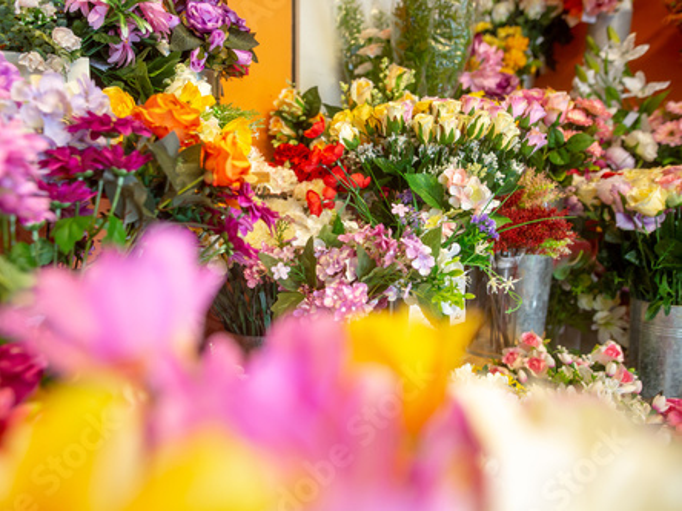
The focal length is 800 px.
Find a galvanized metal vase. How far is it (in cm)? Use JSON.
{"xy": [527, 298], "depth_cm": 171.9}
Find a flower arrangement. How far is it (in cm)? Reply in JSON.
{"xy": [575, 373], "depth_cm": 152.7}
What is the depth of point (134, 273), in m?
0.620
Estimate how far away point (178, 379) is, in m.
0.610
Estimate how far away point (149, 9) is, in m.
1.405
